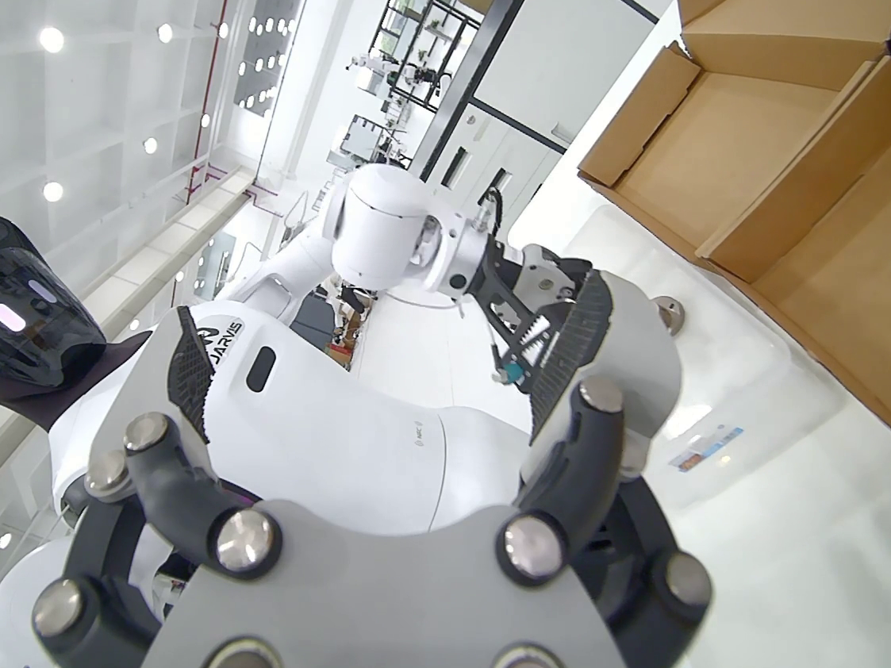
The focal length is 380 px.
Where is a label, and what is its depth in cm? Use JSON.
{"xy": [703, 447], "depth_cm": 34.2}
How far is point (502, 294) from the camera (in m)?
0.302
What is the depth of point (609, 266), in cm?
55.6
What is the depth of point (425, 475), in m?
0.466
